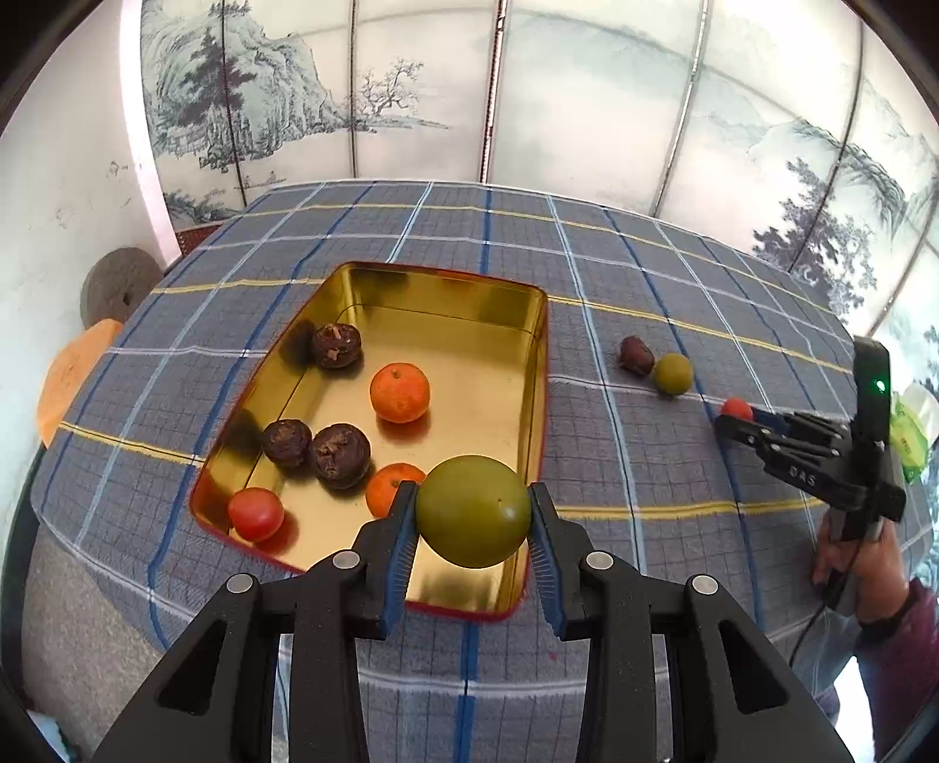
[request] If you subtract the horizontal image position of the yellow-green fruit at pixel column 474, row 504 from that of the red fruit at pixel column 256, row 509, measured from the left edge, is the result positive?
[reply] No.
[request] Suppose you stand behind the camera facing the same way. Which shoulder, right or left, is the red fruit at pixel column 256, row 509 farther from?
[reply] Right.
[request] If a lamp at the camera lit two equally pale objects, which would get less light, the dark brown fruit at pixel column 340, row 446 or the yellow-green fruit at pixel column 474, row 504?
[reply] The dark brown fruit.
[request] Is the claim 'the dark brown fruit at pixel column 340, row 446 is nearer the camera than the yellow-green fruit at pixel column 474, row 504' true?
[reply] No.
